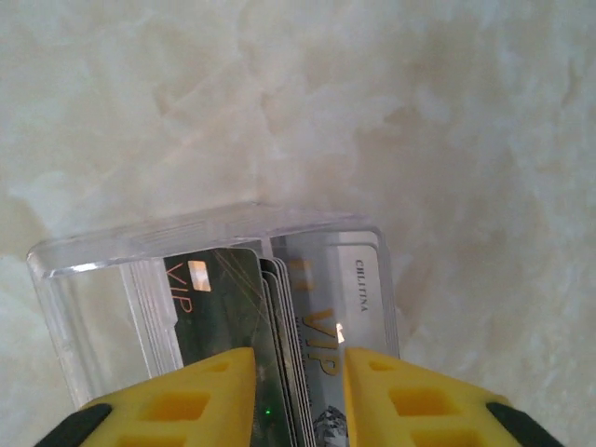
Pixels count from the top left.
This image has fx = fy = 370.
What lateral offset do the fingertips have to make up to be aligned with the credit cards at (326, 279), in cm?

0.9 centimetres to the right.

Report the distance the credit cards at (326, 279) lies ahead of the fingertips along the gripper's heading. Report lengths in cm.

Roughly 3.4 centimetres.

wrist view, how much up or down to line the jaws with the credit cards at (326, 279), in cm?

0.3 centimetres up.

